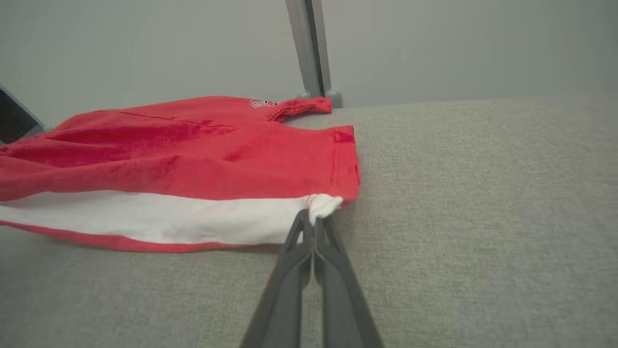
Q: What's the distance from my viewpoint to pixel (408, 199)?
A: 16.4 centimetres
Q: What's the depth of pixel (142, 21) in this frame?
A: 50.0 centimetres
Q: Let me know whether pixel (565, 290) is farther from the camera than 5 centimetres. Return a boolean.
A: True
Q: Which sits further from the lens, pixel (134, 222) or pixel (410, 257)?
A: Pixel (134, 222)
